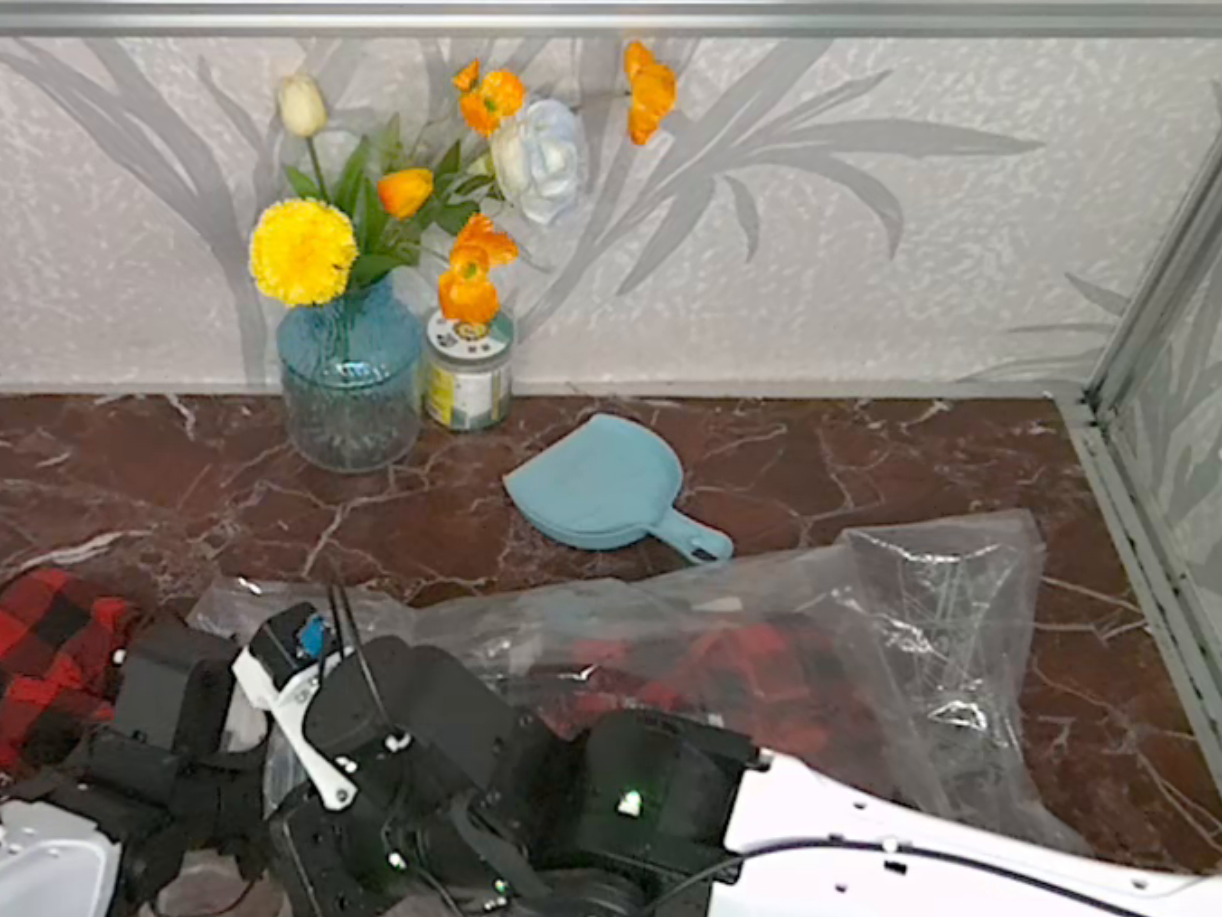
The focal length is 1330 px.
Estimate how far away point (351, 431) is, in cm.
114.1
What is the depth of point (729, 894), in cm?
47.5
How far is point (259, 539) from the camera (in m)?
1.129
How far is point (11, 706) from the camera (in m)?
0.979
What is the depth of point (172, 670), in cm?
70.9
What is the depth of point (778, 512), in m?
1.145
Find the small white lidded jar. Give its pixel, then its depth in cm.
(469, 391), 117.7 cm
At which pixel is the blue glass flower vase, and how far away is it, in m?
(355, 406), 1.114 m
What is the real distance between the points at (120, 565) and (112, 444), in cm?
14.6
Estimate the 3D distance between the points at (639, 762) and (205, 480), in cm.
72.0
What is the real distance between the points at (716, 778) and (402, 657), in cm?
12.9
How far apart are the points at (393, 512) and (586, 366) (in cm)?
24.9
